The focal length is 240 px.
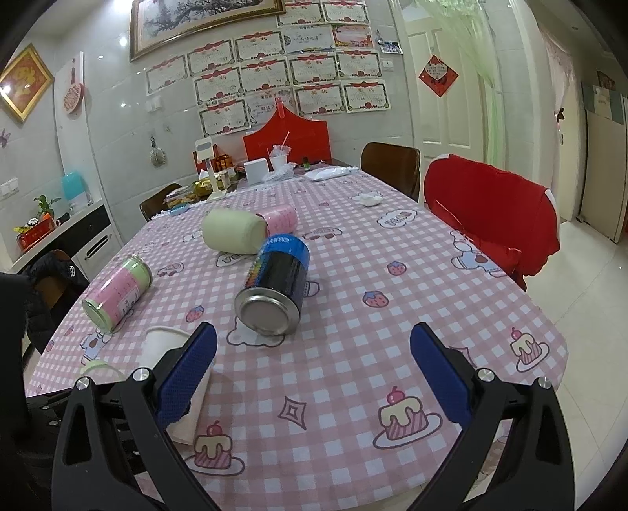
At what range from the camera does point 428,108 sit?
69.40 inches

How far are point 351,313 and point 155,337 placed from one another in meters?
0.20

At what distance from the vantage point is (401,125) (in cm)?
125.6

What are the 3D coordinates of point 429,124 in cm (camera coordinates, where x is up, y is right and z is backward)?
(124.8, 110.6, -184.8)

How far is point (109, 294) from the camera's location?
262mm

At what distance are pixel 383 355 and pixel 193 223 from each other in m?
0.61

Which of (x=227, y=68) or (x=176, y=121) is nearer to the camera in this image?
(x=227, y=68)

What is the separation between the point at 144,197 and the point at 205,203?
0.81m

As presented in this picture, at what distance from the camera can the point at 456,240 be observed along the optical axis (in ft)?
1.09

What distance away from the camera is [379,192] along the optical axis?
57.7cm

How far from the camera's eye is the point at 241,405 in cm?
17.4

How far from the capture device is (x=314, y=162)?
1.06 metres

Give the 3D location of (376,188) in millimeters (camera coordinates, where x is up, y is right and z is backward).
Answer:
(183, 172, -615)

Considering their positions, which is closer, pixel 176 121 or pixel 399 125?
pixel 176 121

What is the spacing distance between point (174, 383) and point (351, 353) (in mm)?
170

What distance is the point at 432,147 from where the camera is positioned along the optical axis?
1950 mm

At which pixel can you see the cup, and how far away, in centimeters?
(159, 346), 15.9 centimeters

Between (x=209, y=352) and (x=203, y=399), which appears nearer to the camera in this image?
(x=209, y=352)
